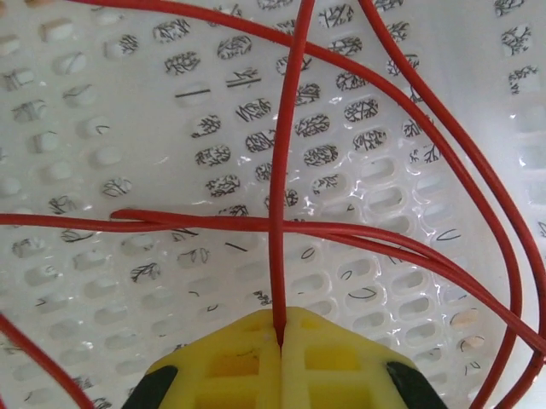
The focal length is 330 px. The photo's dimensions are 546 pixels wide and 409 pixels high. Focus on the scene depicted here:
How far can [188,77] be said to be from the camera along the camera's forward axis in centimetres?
9.8

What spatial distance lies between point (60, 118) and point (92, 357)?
77 millimetres

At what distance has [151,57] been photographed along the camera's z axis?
96 millimetres

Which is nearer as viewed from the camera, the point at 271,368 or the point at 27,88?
the point at 271,368

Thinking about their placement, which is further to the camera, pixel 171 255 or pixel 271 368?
pixel 171 255

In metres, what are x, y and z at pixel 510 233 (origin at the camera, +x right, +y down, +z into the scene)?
(0.074, 0.009, 0.104)

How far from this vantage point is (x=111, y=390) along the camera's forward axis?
0.111 meters

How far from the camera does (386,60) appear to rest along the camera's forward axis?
9.9 centimetres

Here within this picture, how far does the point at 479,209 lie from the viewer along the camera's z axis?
10.4cm

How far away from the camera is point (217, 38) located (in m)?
0.096

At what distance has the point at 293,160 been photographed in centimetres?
10.2

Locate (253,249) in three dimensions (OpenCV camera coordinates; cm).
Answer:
(-0.7, 1.4, 10.6)

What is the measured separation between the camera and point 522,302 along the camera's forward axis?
0.107 metres

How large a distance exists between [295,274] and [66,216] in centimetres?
7.4

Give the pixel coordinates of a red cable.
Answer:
(280, 170)

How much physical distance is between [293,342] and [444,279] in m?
0.064

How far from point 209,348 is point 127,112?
71mm
